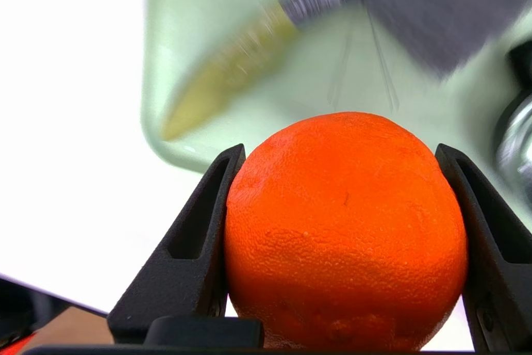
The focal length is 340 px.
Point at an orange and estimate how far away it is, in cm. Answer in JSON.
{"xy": [346, 237], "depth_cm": 7.6}
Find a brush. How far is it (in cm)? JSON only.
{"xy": [442, 17], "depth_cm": 15.2}
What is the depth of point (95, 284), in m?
0.301
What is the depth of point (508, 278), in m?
0.073
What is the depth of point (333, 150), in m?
0.089
